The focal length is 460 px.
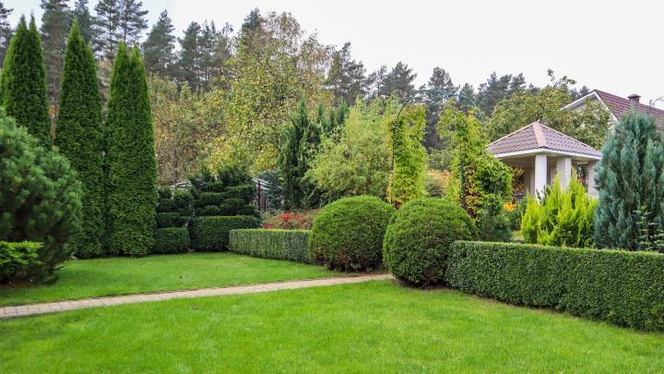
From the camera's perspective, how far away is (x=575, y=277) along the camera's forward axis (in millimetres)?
5523

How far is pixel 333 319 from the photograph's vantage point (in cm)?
552

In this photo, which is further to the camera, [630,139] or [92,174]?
[92,174]

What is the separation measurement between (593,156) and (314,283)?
1510cm

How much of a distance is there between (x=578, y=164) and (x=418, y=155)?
15288 millimetres

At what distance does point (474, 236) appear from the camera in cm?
786

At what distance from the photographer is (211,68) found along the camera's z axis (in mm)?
35719

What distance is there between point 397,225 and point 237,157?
47.3 ft

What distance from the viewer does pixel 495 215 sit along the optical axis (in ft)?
27.9

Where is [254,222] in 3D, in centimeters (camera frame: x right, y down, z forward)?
(-263, 119, 1552)

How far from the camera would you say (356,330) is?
5.02 meters

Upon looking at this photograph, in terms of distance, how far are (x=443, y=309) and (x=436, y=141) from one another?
3746cm

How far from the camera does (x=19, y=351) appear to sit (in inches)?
180

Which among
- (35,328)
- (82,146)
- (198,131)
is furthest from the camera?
(198,131)

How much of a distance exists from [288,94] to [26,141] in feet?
48.6

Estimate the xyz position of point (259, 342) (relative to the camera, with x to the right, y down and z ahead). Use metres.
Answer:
(-0.74, 1.59, 4.66)

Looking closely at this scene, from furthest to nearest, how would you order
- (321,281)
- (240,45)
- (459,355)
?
(240,45) → (321,281) → (459,355)

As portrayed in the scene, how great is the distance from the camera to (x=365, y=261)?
928 centimetres

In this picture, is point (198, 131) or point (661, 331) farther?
point (198, 131)

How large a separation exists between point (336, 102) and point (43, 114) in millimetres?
27354

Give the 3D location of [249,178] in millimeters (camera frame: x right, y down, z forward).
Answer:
(-2901, -292, 15992)

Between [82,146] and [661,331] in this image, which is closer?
[661,331]

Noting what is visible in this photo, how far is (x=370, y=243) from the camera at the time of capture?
358 inches
